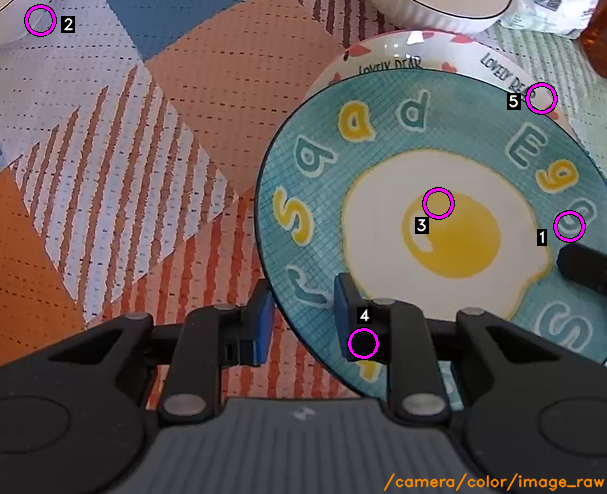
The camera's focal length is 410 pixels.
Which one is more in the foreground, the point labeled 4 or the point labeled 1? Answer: point labeled 4
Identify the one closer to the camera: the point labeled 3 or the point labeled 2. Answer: point labeled 3
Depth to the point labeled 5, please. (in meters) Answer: 0.233
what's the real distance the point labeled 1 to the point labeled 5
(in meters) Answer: 0.103
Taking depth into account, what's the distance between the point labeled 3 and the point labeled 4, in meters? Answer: 0.122
